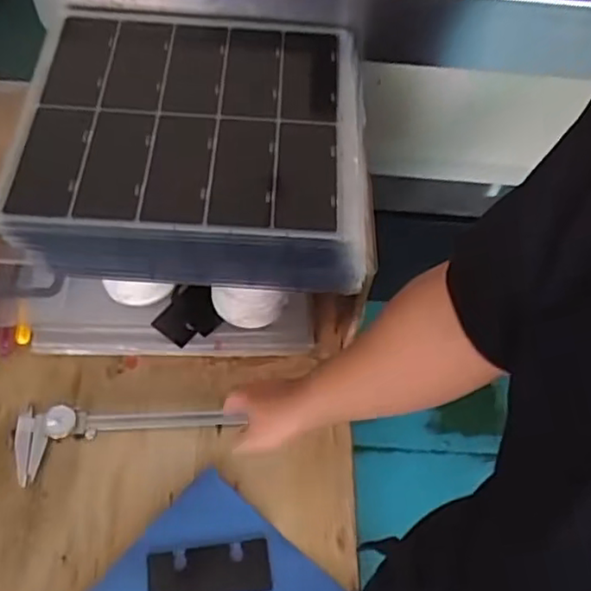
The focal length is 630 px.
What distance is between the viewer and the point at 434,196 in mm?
1086

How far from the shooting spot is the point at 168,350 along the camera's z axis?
0.81m

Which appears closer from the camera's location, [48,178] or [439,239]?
[48,178]

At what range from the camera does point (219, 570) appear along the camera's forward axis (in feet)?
2.26

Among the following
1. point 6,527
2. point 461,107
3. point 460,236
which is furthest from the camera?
point 460,236

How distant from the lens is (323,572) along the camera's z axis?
27.36 inches

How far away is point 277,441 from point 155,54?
1.498 ft

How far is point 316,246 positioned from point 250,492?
324mm

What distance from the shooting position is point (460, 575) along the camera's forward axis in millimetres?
379

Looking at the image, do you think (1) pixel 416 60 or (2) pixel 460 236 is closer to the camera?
(1) pixel 416 60

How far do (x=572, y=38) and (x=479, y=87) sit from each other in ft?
0.36

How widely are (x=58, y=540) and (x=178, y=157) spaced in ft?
1.44

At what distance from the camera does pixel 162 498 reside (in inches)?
28.91

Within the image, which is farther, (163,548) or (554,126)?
(554,126)

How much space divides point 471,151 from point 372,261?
293 mm

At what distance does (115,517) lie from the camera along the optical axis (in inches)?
28.37

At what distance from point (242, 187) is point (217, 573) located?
0.43 m

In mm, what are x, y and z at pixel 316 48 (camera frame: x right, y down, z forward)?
(24, -279, 712)

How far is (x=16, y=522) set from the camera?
696mm

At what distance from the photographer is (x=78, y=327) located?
79.9cm

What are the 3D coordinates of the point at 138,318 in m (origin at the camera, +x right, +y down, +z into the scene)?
(-0.199, 0.029, 0.805)

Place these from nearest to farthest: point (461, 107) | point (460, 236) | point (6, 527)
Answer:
point (6, 527)
point (461, 107)
point (460, 236)

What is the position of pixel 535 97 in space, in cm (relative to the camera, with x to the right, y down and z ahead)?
(29.5, -24.4, 77.7)
